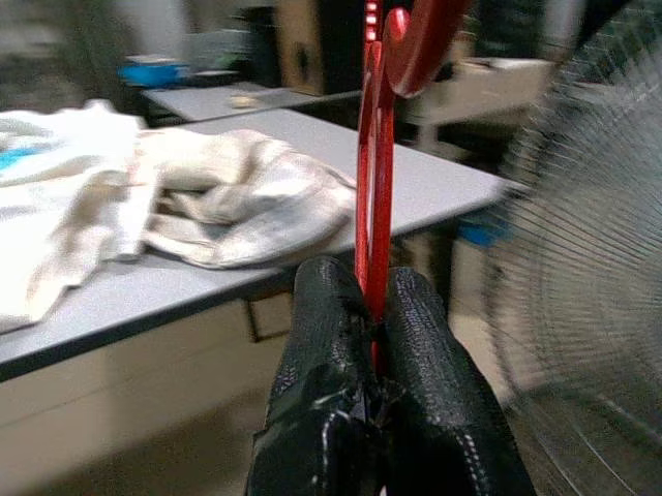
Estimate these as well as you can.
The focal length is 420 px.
Prompt: Does pixel 403,374 fall at a range of less than 3 centimetres from the camera?
Response: No

Prompt: Estimate depth: pixel 656,111. Reply in plain English.
Response: I'd estimate 26.1 centimetres.

Prompt: If I'm looking through this camera, how far away is pixel 420,215? Reply in plain English.
Response: About 42.6 centimetres from the camera.

Prompt: From where this photo was taken, how far away is pixel 284,183? Reply in plain English.
Response: 33.6 centimetres.

Prompt: What is the true 3D distance from pixel 240,257 to pixel 656,111? Reply in plain English.
Response: Roughly 30.8 centimetres.

Prompt: How far away does pixel 212,301 sit from the point where this was shot? Reply in plain English.
Response: 33.5 centimetres or so.

